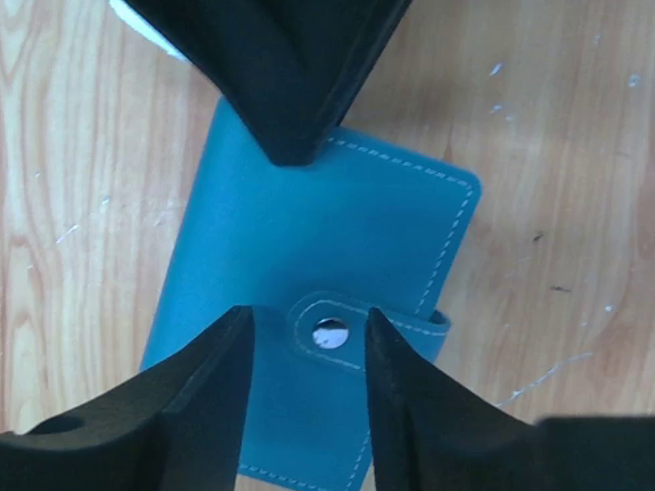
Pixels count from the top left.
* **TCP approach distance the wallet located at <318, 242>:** 1.7cm
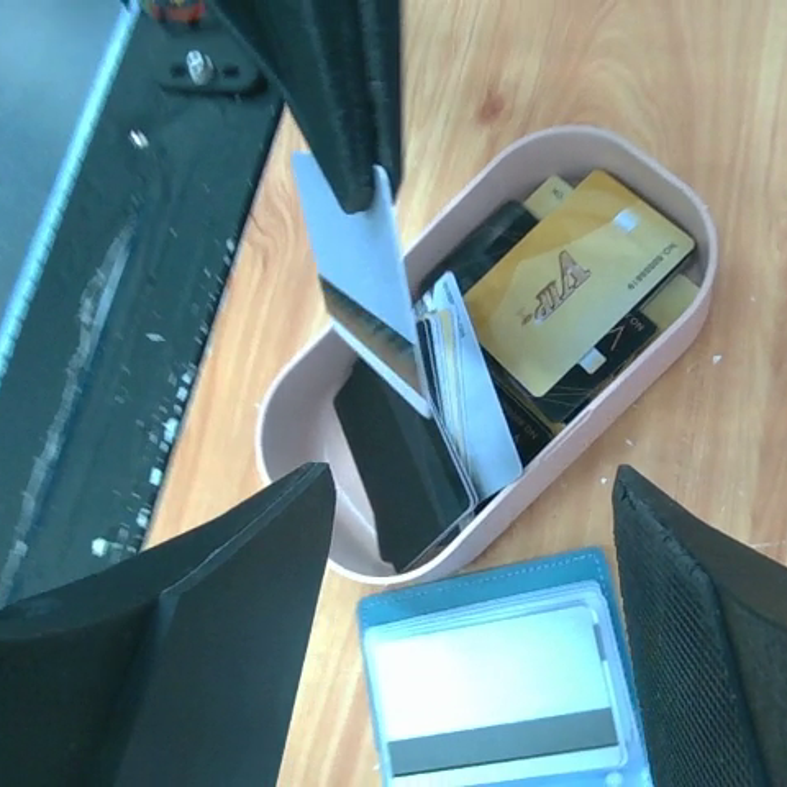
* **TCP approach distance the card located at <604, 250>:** 14.0cm
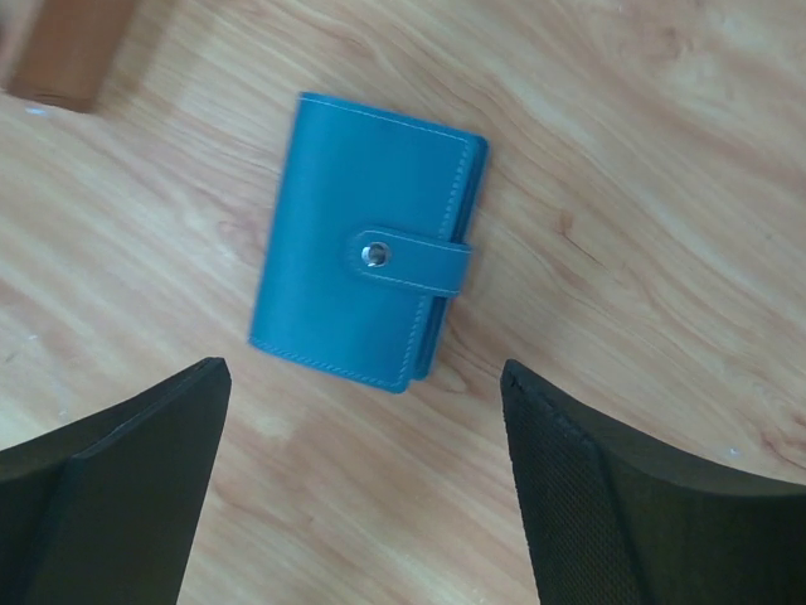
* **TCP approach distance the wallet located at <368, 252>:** 6.6cm
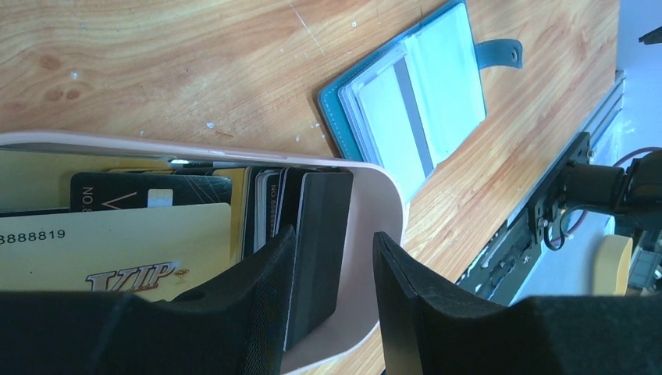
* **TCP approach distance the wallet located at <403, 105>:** 9.9cm
